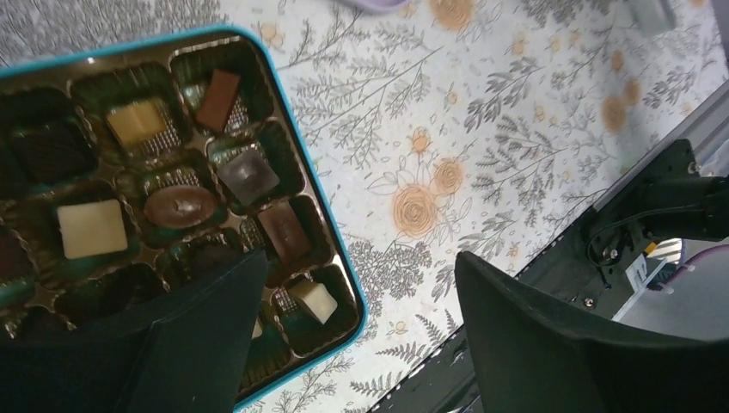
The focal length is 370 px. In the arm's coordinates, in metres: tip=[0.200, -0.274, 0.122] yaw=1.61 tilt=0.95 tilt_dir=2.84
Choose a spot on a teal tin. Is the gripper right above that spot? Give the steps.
Teal tin: pixel (64, 90)
Where the gripper would land: (312, 243)
Gap right in the picture ~ -0.115 m
Gap up in the picture ~ 0.073 m
Picture right, in the arm's axes = (cos(yaw), sin(yaw)) = (cos(1.61), sin(1.61)) = (-0.039, 0.999)
Picture up, in the arm's axes = (-sin(yaw), cos(yaw)) = (-0.999, -0.039)
Move = gap right * picture right + gap up * picture up = -0.115 * (-0.039, 0.999) + 0.073 * (-0.999, -0.039) = (-0.068, -0.118) m
Goal = tip + move = (0.200, -0.274) + (-0.068, -0.118) = (0.132, -0.392) m
Distance to move = sqrt((-0.068)**2 + (-0.118)**2) = 0.136 m
Lined up (within 0.02 m)? 0.136 >= 0.02, so no
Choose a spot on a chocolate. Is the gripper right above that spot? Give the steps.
Chocolate: pixel (218, 101)
Where the gripper would land: (312, 243)
Gap right in the picture ~ -0.050 m
Gap up in the picture ~ 0.078 m
Picture right, in the arm's axes = (cos(yaw), sin(yaw)) = (cos(1.61), sin(1.61)) = (-0.039, 0.999)
Picture up, in the arm's axes = (-sin(yaw), cos(yaw)) = (-0.999, -0.039)
Move = gap right * picture right + gap up * picture up = -0.050 * (-0.039, 0.999) + 0.078 * (-0.999, -0.039) = (-0.076, -0.053) m
Goal = tip + move = (0.200, -0.274) + (-0.076, -0.053) = (0.124, -0.327) m
Distance to move = sqrt((-0.076)**2 + (-0.053)**2) = 0.093 m
Lined up (within 0.02 m)? 0.093 >= 0.02, so no
